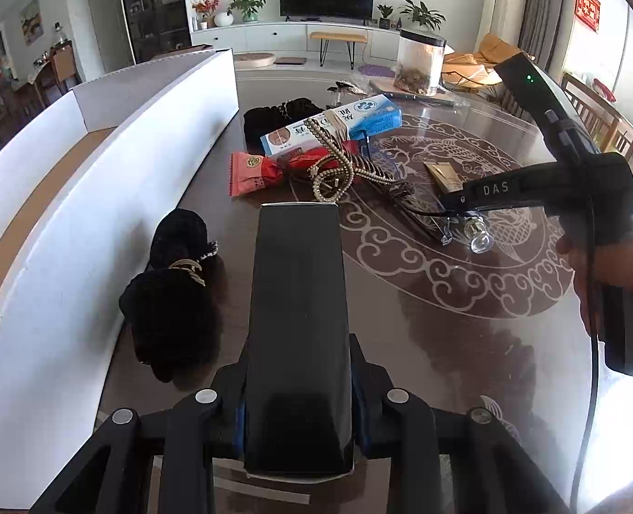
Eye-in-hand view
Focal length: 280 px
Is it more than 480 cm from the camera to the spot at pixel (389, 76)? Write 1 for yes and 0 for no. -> 0
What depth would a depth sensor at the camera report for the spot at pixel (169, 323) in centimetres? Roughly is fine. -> 13 cm.
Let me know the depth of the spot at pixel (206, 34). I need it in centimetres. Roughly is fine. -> 205 cm.
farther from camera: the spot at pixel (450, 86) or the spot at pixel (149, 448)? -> The spot at pixel (450, 86).
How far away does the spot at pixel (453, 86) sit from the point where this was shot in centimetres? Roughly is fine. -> 155 cm.
